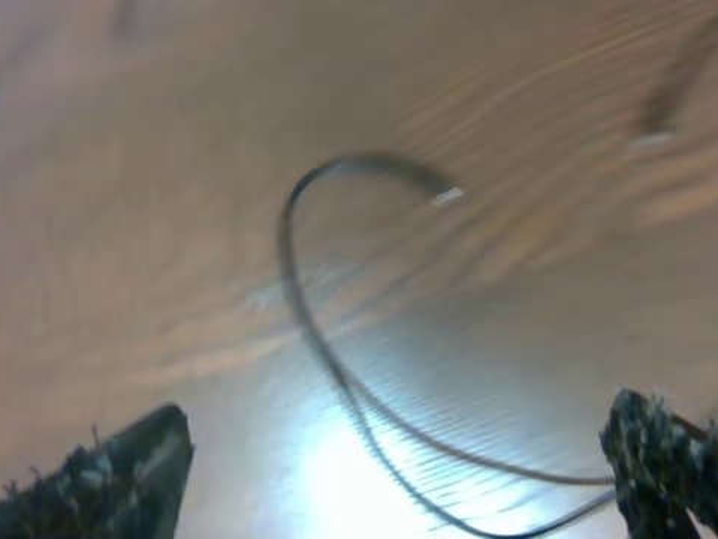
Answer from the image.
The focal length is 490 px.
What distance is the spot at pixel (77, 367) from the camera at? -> approx. 0.38 metres
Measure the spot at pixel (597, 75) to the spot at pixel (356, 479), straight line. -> approx. 0.32 metres
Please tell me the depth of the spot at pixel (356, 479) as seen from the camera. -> approx. 0.36 metres
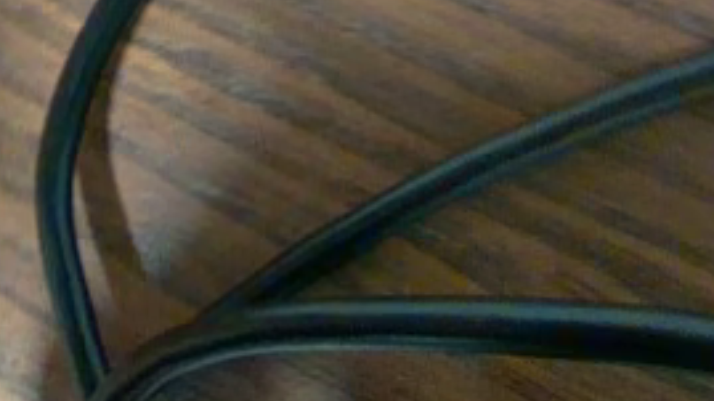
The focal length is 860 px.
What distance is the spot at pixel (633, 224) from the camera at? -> approx. 0.10 metres
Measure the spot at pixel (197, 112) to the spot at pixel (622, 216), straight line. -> approx. 0.05 metres
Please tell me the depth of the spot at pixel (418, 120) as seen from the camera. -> approx. 0.10 metres
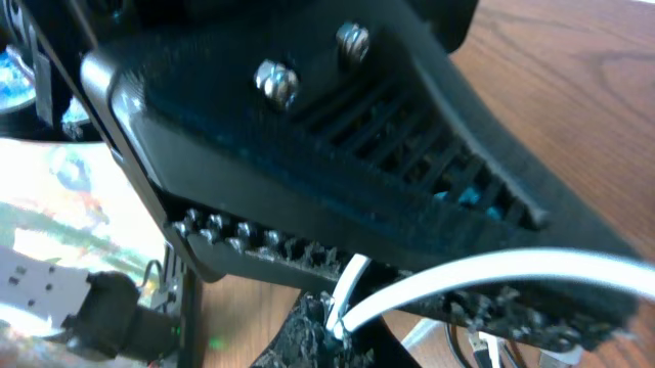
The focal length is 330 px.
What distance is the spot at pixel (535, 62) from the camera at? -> approx. 0.45 metres
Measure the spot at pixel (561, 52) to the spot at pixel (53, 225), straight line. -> approx. 1.30 metres
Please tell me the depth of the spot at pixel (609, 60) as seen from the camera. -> approx. 0.39 metres
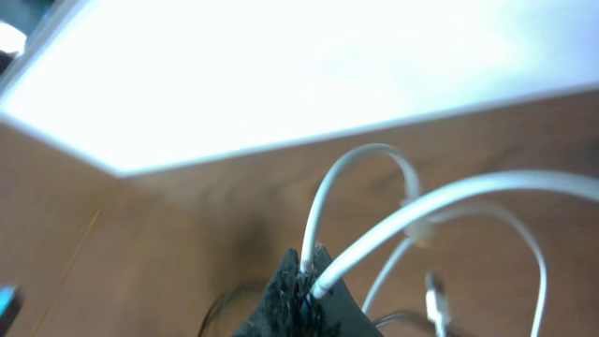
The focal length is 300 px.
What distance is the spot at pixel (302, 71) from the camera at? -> approx. 0.42 metres
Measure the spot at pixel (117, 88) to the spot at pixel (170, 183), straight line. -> approx. 0.26 metres
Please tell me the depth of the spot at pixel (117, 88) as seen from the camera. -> approx. 0.60 metres
